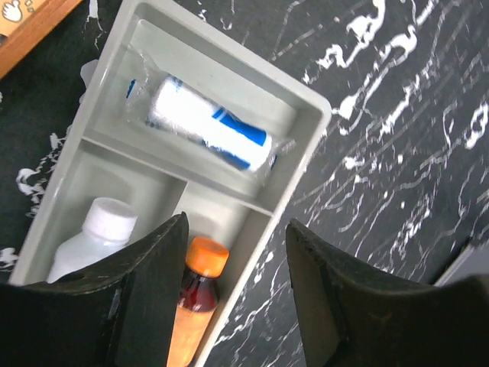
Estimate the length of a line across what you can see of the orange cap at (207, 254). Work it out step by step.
Real span ≈ 2.6 cm
Edges: (199, 273), (214, 241)
Span in pixels = √((214 - 199)² + (273 - 241)²) = 35 px
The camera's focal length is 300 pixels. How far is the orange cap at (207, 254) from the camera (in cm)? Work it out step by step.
Depth = focal length × real span / span in pixels = 300 × 2.6 / 35 = 22.3 cm
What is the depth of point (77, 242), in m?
0.179
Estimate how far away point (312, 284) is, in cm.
9.4
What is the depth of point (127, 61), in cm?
19.0
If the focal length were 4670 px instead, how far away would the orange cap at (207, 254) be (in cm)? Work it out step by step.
Depth = focal length × real span / span in pixels = 4670 × 2.6 / 35 = 346.9 cm
